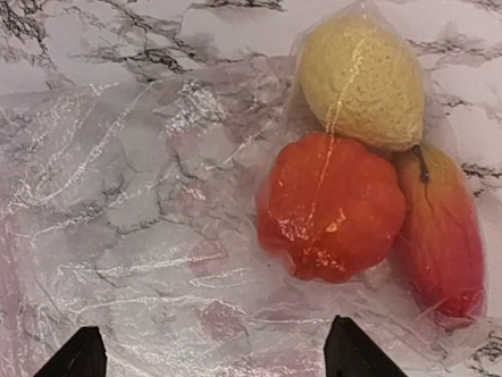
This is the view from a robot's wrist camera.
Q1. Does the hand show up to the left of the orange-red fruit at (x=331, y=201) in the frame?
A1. Yep

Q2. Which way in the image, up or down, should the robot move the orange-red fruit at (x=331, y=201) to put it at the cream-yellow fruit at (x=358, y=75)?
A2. Up

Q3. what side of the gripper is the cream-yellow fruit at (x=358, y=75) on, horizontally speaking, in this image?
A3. Right

